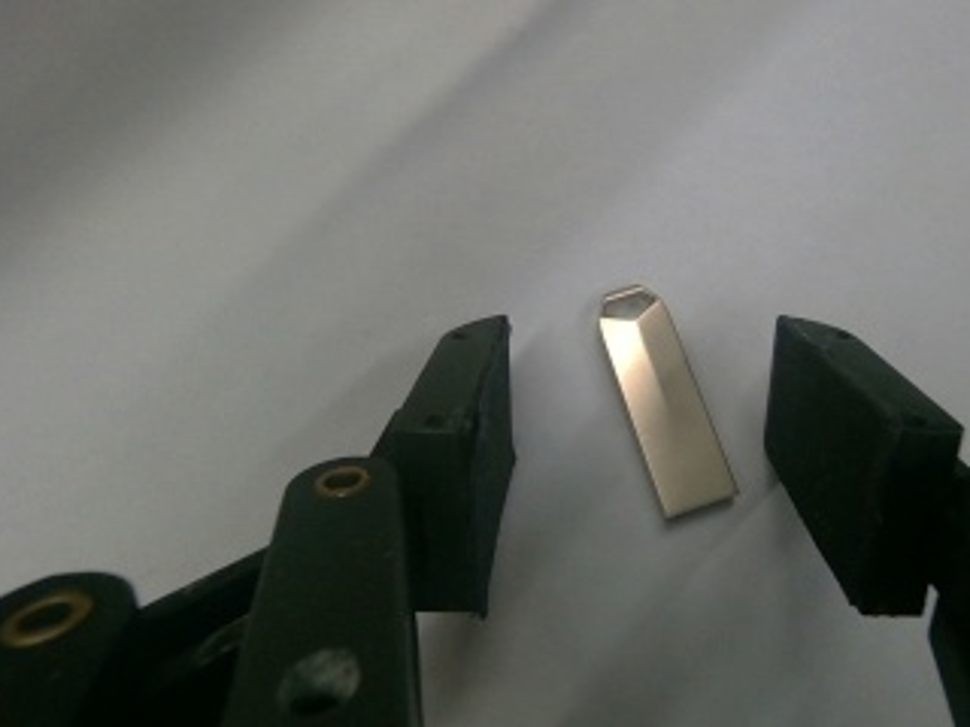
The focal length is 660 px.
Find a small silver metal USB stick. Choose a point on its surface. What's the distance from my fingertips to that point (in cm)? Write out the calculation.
Where the fingertips would meet: at (634, 375), depth ≈ 11.2 cm
Small silver metal USB stick: at (665, 401), depth ≈ 10.9 cm
Forward = object depth - fingertip depth = 10.9 - 11.2 = -0.3 cm
Right of the fingertips ≈ 0.5 cm
Down from the fingertips ≈ 0.4 cm
Distance = √(forward² + right² + down²) = √((-0.3)² + 0.5² + 0.4²) = 0.7 cm
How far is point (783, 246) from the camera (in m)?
0.12
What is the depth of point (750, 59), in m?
0.14
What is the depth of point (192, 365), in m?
0.11
